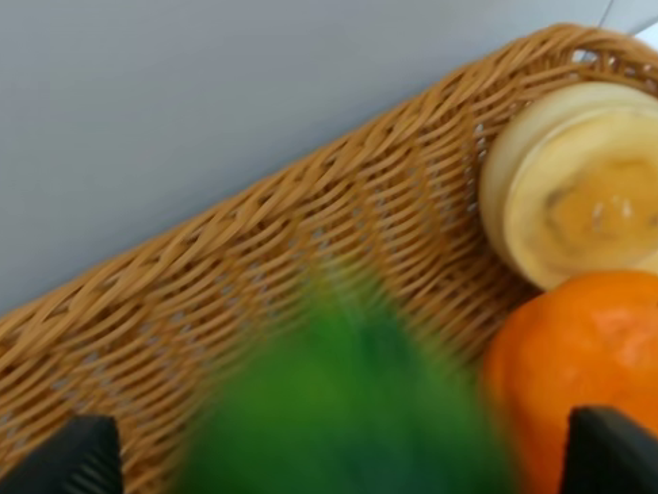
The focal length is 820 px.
Query: Distance of the spot at (470, 286) from camera < 10 cm?
Result: no
Query: How far is the spot at (161, 325) from me, looking through this camera? A rough figure will do.
Result: 23 cm
Query: Give the depth of the spot at (543, 314) relative to the camera. A rough figure will do.
Result: 23 cm
Query: If I'm looking through this camera, how far away is the spot at (657, 353)? A rough figure will do.
Result: 21 cm
Query: The spot at (333, 270) — depth? A rough figure will do.
Result: 27 cm
Query: How far is the spot at (455, 252) from where the picture was taken? A rough figure will do.
Result: 29 cm
Query: Looking at this photo, what's the depth of the spot at (565, 379)? A rough figure will do.
Result: 21 cm
